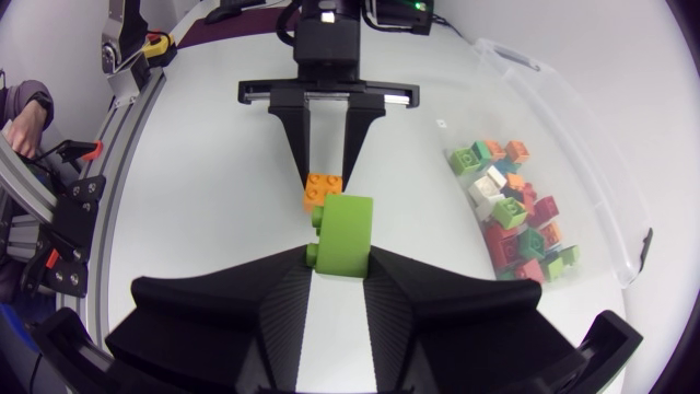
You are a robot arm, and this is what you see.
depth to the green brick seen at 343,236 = 3.7 in.
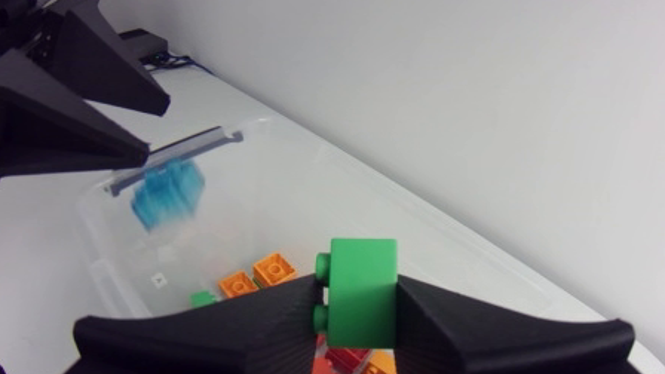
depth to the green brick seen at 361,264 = 3.6 in.
